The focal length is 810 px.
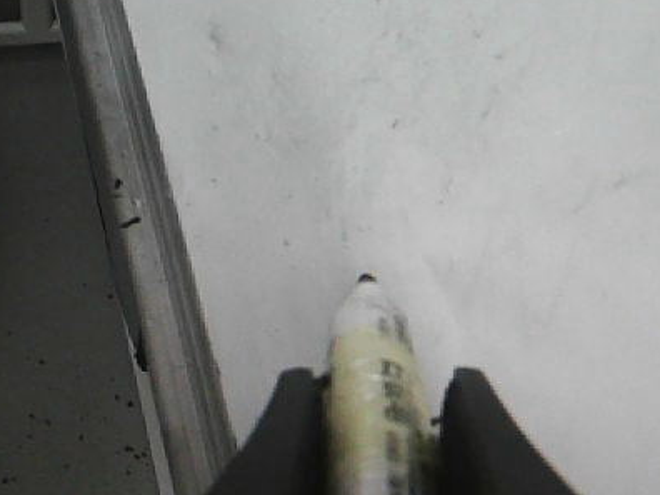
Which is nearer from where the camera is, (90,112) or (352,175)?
(352,175)

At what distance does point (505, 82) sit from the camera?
0.678 feet

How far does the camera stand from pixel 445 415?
0.10m

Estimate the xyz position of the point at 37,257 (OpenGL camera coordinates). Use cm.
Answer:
(-39.6, -1.2, -114.9)

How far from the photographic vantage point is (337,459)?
106mm

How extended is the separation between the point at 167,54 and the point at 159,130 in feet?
0.08

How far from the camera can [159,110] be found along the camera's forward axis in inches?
10.36

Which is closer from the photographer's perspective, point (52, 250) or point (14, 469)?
point (14, 469)

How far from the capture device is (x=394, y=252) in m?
0.21

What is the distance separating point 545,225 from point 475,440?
11.4cm

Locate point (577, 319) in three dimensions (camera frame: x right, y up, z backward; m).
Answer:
(0.058, -0.017, -0.189)

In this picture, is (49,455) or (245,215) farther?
(49,455)

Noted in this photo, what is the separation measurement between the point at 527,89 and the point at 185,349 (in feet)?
0.40

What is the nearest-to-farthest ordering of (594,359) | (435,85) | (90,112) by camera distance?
(594,359)
(435,85)
(90,112)

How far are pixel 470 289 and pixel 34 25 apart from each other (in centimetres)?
115.3

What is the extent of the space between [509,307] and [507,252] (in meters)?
0.01

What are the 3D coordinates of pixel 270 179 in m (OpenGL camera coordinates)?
(-0.017, 0.020, -0.238)

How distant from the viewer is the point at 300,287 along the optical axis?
0.747 feet

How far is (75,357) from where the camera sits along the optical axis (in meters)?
1.11

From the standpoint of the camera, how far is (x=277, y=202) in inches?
9.29

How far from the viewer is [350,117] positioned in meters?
0.23

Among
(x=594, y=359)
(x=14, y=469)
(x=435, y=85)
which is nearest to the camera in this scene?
(x=594, y=359)

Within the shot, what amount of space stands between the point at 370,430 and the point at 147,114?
17.9 cm
